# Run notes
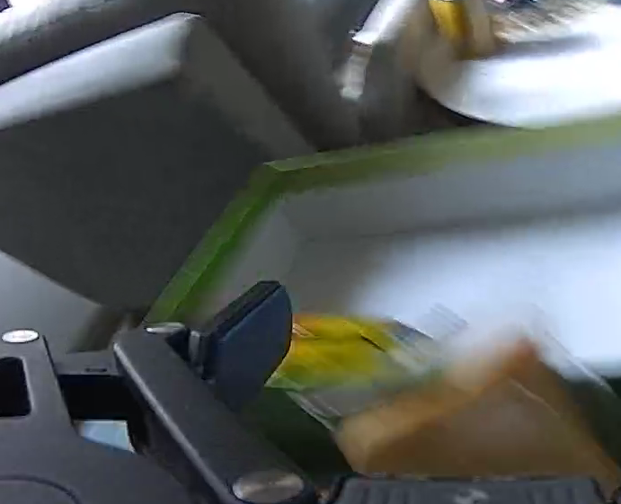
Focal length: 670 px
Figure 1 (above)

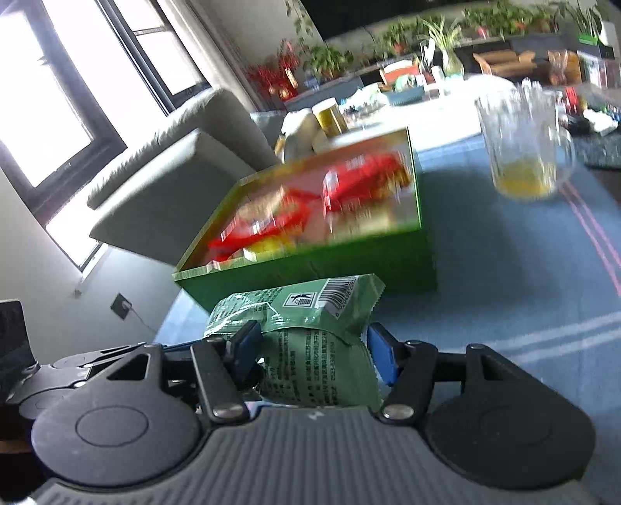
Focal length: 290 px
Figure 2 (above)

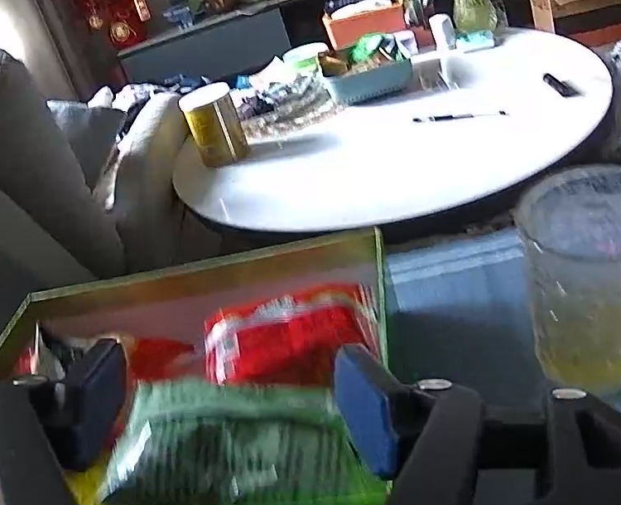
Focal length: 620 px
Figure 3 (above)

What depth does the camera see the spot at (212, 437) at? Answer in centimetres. 26.3
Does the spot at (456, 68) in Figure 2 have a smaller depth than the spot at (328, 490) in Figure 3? No
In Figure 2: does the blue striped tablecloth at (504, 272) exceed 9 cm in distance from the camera Yes
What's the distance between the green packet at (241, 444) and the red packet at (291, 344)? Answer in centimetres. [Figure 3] 8.4
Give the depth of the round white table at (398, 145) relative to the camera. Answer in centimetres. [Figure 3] 86.6
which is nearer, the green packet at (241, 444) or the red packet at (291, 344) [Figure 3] green packet
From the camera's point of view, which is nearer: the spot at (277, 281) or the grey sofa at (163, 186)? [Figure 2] spot at (277, 281)
